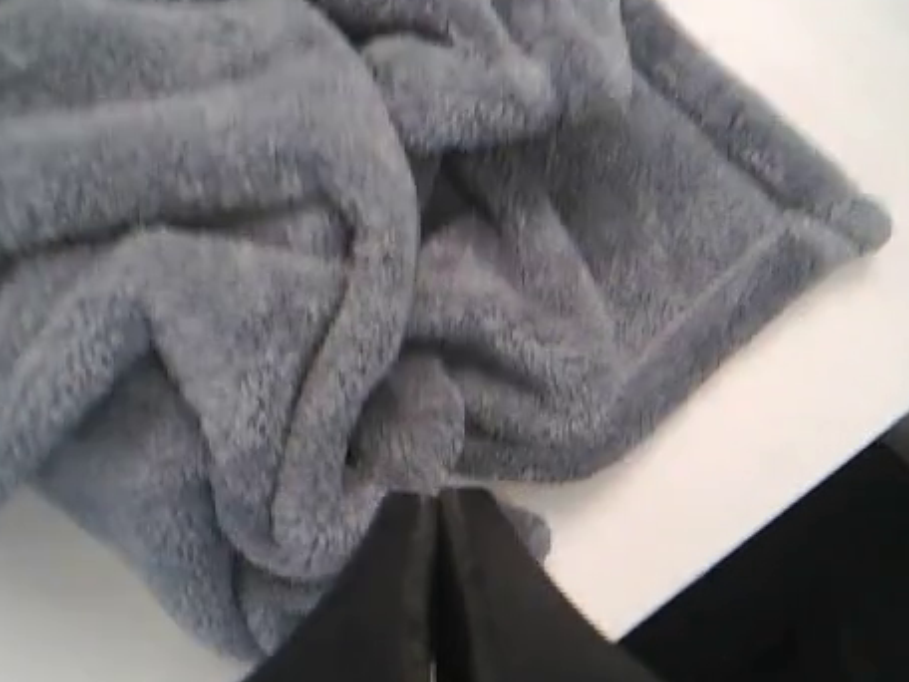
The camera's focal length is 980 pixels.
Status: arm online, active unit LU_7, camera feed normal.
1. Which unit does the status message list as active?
LU_7
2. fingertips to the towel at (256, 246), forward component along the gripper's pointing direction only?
10.4 cm
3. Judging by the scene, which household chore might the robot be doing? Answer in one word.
folding
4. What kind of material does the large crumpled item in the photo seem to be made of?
soft, fuzzy fabric
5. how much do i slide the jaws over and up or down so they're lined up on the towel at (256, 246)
3.9 cm left; 1.7 cm up
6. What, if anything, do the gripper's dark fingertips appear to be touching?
the grey towel
